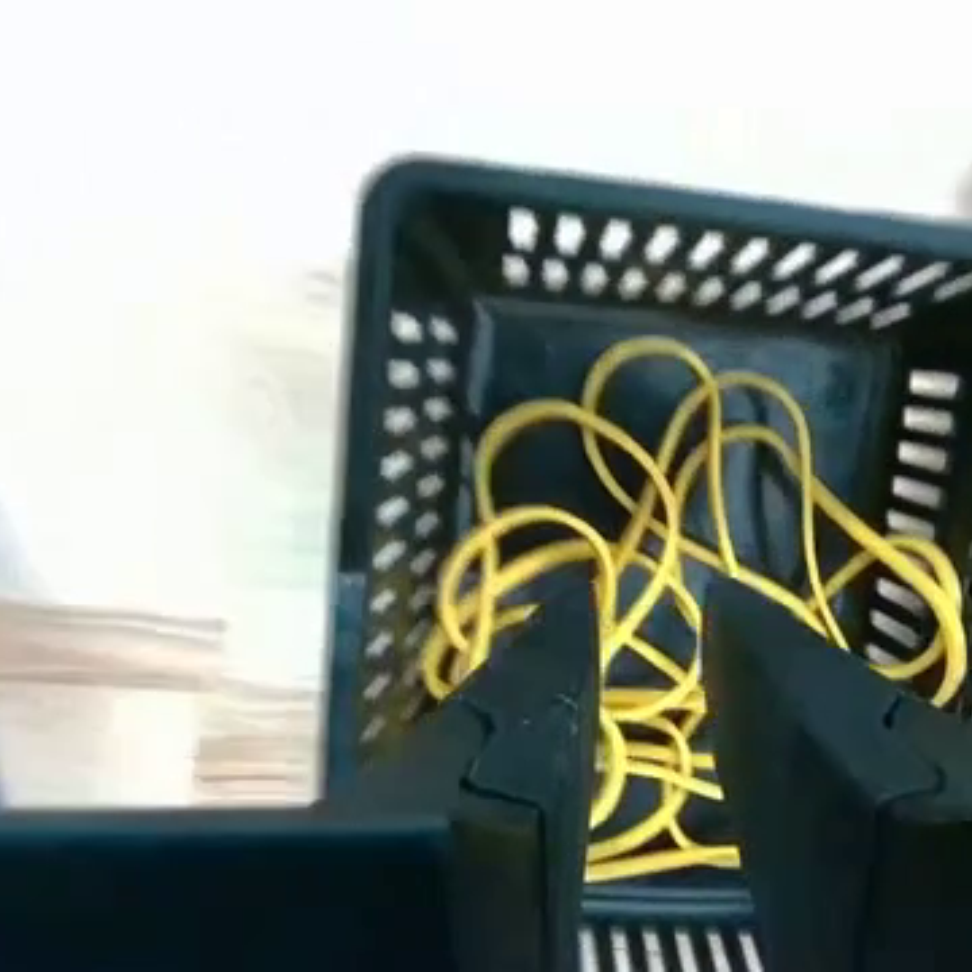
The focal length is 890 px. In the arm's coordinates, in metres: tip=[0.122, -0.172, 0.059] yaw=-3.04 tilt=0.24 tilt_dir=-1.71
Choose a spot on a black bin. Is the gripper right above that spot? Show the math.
Black bin: pixel (946, 336)
Spot straight below the gripper: (616, 531)
Offset right in the image: about 0.058 m
Offset up in the image: about 0.038 m
Image right, in the arm's axes = (cos(yaw), sin(yaw)) = (cos(-3.04), sin(-3.04)) = (-0.995, -0.101)
Image up, in the arm's axes = (-sin(yaw), cos(yaw)) = (0.101, -0.995)
Move = offset right * image right + offset up * image up = 0.058 * (-0.995, -0.101) + 0.038 * (0.101, -0.995) = (-0.054, -0.044) m
Goal = tip + move = (0.122, -0.172) + (-0.054, -0.044) = (0.068, -0.216) m
Length of the move = sqrt((-0.054)^2 + (-0.044)^2) = 0.070 m
Lined up (within 0.02 m)? 0.070 >= 0.02, so no
